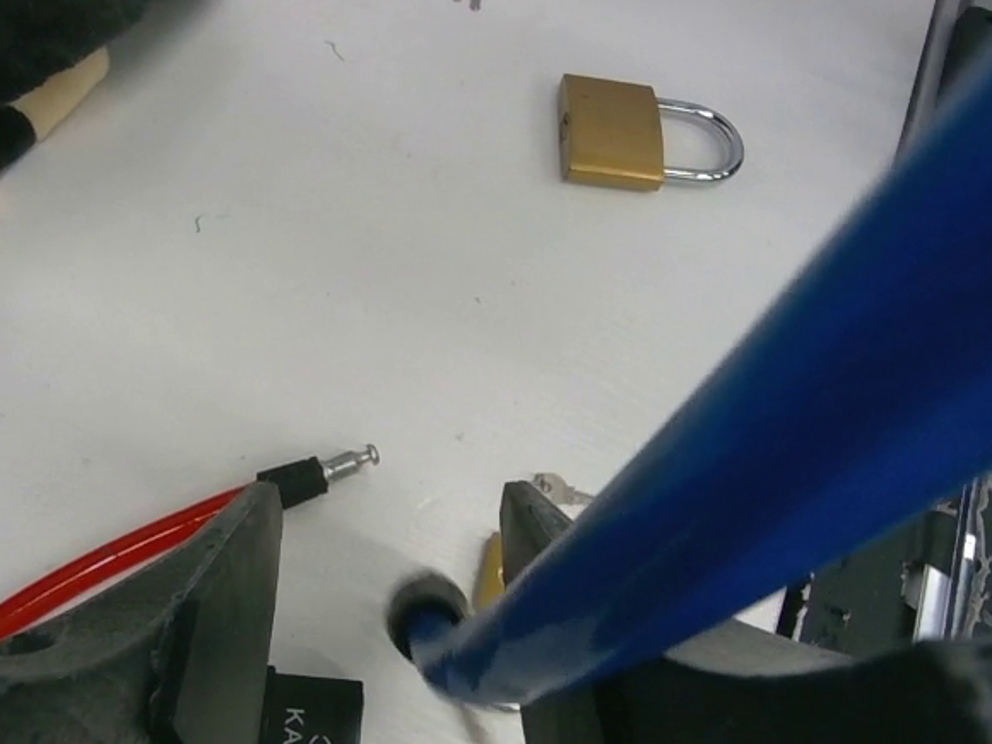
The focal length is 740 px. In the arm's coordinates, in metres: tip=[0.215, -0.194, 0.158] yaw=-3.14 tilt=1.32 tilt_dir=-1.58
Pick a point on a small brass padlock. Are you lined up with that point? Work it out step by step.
Small brass padlock: at (614, 110)
Spot straight below the gripper: (371, 618)
Offset right in the picture: about 0.125 m
Offset up in the picture: about 0.258 m
Picture right, in the arm's axes = (cos(yaw), sin(yaw)) = (cos(-3.14), sin(-3.14)) = (-1.000, -0.002)
Picture up, in the arm's axes = (-sin(yaw), cos(yaw)) = (0.002, -1.000)
Move = offset right * picture right + offset up * picture up = 0.125 * (-1.000, -0.002) + 0.258 * (0.002, -1.000) = (-0.124, -0.258) m
Goal = tip + move = (0.215, -0.194) + (-0.124, -0.258) = (0.091, -0.452) m
Length of the move = sqrt((-0.124)^2 + (-0.258)^2) = 0.286 m
Lined up (within 0.02 m)? 0.286 >= 0.02, so no
